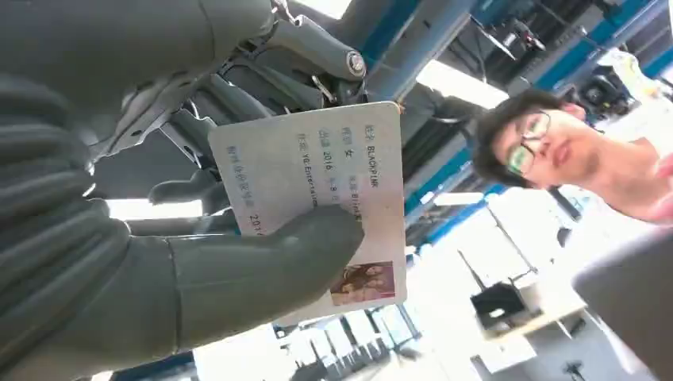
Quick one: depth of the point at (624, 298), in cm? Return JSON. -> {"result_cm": 16.5}
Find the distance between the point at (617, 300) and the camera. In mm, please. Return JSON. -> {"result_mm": 166}
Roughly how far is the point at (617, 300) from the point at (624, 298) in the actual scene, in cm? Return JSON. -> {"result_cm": 0.3}
